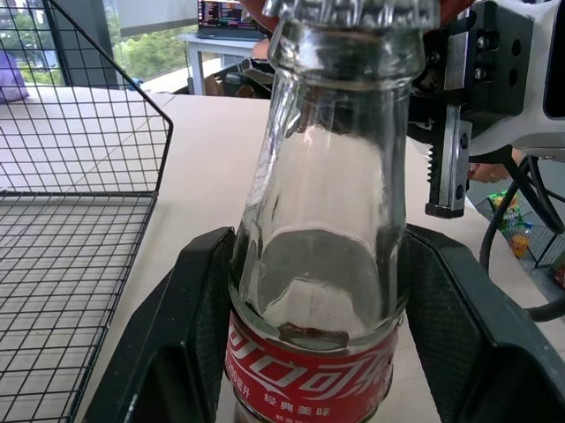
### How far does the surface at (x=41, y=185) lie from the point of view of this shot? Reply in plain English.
The camera is 31.4 centimeters from the surface at (x=41, y=185).

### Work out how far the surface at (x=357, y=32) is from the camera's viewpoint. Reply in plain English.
Close to 6.2 centimeters.

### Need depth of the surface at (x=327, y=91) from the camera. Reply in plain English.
That's 6.9 centimeters.

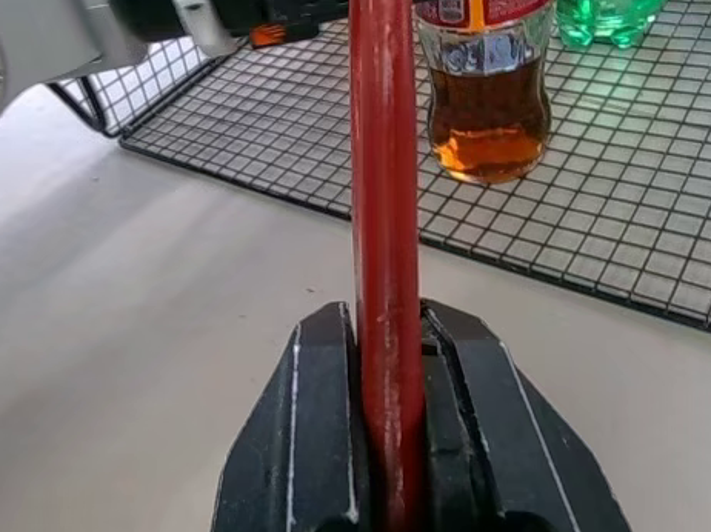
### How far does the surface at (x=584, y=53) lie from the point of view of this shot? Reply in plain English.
The camera is 33.5 centimeters from the surface at (x=584, y=53).

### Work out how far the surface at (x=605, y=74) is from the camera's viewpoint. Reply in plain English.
Close to 32.0 centimeters.

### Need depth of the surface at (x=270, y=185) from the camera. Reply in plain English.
That's 30.7 centimeters.

